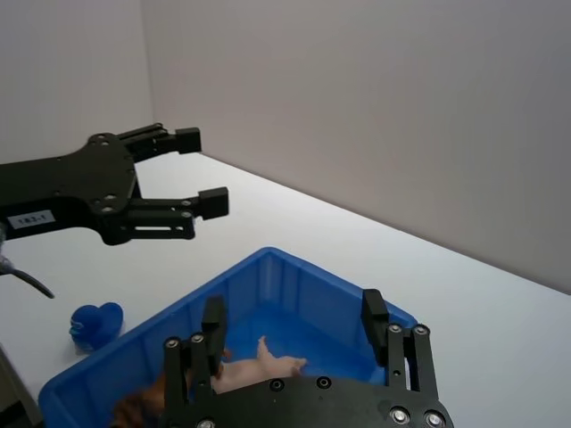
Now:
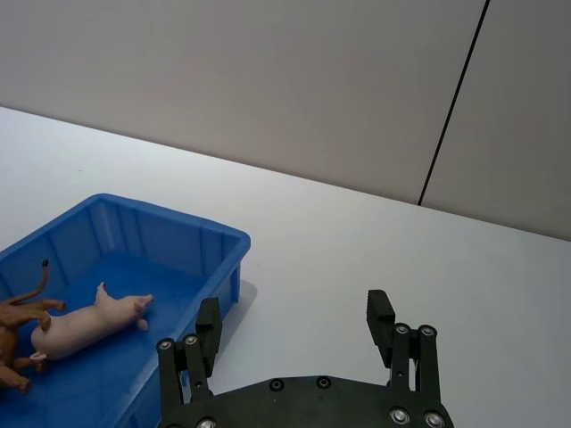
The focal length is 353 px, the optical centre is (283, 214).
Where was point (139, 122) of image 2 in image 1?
[293, 174]
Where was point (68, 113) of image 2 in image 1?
[232, 159]
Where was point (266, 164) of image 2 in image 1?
[415, 231]
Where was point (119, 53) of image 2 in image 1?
[289, 112]
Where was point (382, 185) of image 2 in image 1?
[558, 276]
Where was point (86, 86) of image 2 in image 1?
[253, 138]
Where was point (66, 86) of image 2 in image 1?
[236, 137]
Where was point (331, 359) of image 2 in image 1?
out of view
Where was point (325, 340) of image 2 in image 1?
out of view
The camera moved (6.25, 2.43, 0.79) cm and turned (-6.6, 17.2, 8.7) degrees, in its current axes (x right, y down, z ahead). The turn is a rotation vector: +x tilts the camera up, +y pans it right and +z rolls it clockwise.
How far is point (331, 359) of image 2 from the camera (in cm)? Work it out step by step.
Match in image 1: out of view, so can't triangulate
Depth: about 30.9 cm
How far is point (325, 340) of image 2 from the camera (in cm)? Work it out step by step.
Match in image 1: out of view, so can't triangulate
Depth: about 32.6 cm
